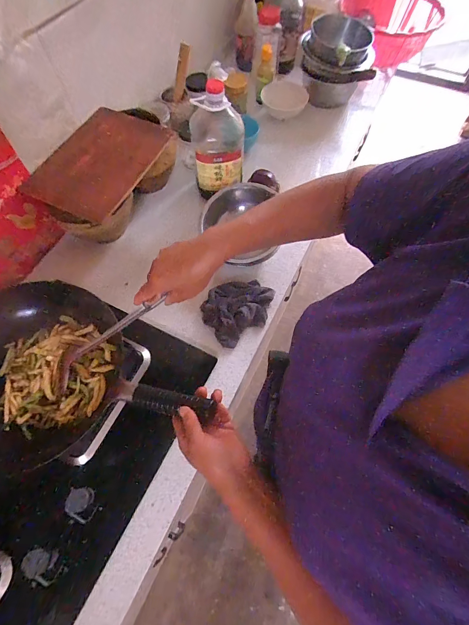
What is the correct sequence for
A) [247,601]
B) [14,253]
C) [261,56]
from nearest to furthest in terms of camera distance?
[14,253] → [261,56] → [247,601]

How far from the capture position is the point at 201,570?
1106mm

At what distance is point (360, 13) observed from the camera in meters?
1.147

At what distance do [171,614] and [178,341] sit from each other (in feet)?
3.468

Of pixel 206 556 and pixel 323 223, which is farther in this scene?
pixel 206 556

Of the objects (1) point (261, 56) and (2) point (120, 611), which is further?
(1) point (261, 56)

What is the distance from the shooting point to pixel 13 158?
1.996 ft

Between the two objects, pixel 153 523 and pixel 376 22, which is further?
pixel 376 22

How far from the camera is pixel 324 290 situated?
5.350ft

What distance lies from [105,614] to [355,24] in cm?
160.7

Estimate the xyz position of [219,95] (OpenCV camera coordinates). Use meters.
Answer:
(-0.032, -0.452, 0.640)

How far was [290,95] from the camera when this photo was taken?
0.956m

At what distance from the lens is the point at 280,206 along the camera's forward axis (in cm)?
39.1

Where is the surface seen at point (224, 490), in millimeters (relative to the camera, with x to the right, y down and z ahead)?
(-12, 209, 361)

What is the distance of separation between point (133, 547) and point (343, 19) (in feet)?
4.784

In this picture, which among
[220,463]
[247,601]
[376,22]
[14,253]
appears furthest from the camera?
[376,22]

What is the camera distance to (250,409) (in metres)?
1.287

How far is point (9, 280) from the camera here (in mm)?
695

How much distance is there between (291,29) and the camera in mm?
967

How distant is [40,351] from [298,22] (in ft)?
4.002

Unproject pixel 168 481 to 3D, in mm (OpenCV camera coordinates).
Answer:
(-121, 311, 564)

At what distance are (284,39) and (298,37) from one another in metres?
0.043

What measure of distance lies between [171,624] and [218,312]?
115.5cm
